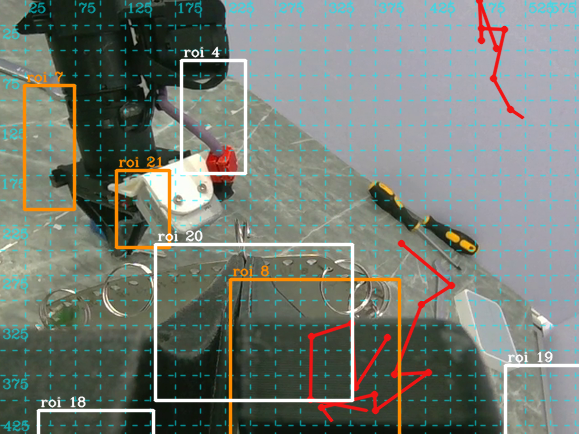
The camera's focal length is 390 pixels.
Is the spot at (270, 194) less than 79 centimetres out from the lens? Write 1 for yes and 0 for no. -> 1
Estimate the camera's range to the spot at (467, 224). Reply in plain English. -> Close to 68.7 centimetres.
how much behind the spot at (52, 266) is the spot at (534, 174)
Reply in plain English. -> It's 26.8 centimetres deeper.
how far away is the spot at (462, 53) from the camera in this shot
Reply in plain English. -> Depth: 56.6 centimetres.
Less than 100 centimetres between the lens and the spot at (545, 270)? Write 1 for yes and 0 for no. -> 1
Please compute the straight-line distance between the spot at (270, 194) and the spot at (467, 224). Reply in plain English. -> 35.9 centimetres or so.
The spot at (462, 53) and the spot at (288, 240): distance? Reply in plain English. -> That's roughly 36.3 centimetres.
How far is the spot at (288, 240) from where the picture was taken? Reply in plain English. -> Estimated at 51.0 centimetres.
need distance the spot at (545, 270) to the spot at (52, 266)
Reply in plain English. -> About 71.7 centimetres, straight-line.
